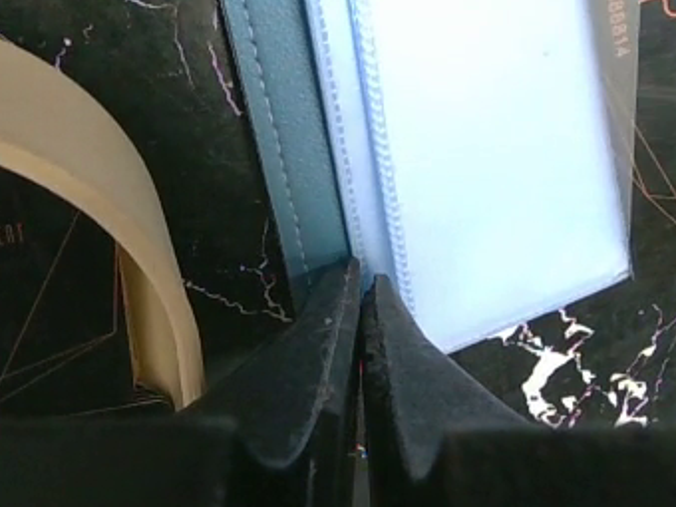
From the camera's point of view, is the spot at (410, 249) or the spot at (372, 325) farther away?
The spot at (410, 249).
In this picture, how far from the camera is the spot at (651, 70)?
14.0 centimetres.
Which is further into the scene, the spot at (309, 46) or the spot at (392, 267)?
The spot at (392, 267).
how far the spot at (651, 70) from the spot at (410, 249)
5.6 centimetres.
